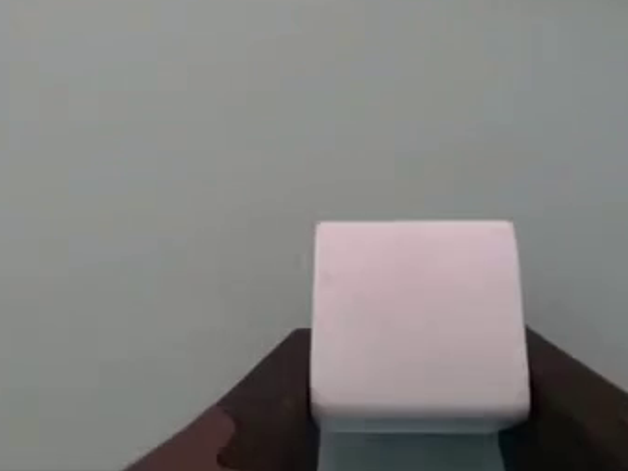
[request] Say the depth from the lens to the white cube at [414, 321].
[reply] Maybe 8.1 centimeters.
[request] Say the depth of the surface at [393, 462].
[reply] Maybe 9.8 centimeters.
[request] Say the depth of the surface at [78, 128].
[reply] Maybe 12.8 centimeters.
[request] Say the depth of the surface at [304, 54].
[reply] Maybe 12.4 centimeters.
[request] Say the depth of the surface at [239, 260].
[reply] Maybe 11.3 centimeters.
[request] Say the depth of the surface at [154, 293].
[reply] Maybe 11.4 centimeters.
